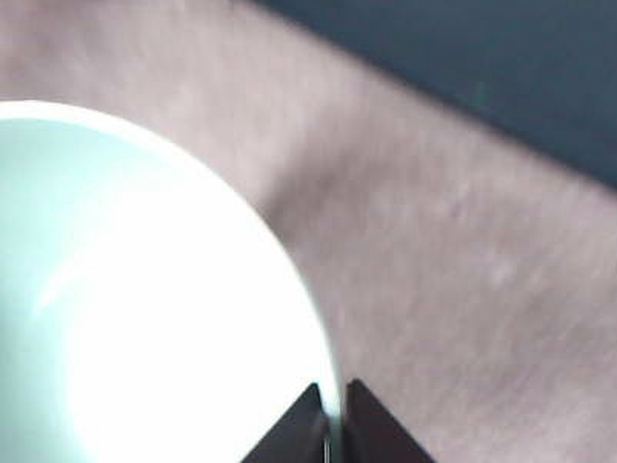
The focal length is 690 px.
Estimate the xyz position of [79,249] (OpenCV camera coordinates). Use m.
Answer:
(-0.054, 0.004, 0.166)

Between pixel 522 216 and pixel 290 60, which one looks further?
pixel 290 60

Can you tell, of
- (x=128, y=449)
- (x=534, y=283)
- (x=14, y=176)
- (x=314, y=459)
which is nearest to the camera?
(x=314, y=459)

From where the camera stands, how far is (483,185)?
227 mm

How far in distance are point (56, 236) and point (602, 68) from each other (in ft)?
0.56

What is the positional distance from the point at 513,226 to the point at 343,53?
86 mm

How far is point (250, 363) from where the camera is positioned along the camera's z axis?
160mm

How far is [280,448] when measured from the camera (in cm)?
9.6

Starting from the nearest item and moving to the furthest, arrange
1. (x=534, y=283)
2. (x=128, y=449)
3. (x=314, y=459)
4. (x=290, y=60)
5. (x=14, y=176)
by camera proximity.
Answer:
(x=314, y=459)
(x=14, y=176)
(x=128, y=449)
(x=534, y=283)
(x=290, y=60)

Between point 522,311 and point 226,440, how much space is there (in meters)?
0.10

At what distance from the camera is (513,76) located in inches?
8.99

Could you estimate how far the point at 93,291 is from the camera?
17.1cm

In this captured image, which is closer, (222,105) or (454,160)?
(454,160)

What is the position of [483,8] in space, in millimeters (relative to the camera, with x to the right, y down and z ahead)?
(60, -76, 236)

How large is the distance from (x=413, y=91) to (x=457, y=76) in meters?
0.02

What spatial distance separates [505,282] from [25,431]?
0.472 feet

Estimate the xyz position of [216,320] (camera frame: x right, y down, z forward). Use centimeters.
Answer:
(-2.2, 2.1, 16.4)

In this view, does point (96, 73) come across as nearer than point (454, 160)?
No

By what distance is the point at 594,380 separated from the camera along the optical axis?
20.8 cm

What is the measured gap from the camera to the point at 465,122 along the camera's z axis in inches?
9.16

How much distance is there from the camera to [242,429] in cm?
16.1

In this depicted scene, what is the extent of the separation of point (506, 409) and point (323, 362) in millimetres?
125

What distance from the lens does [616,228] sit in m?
0.21
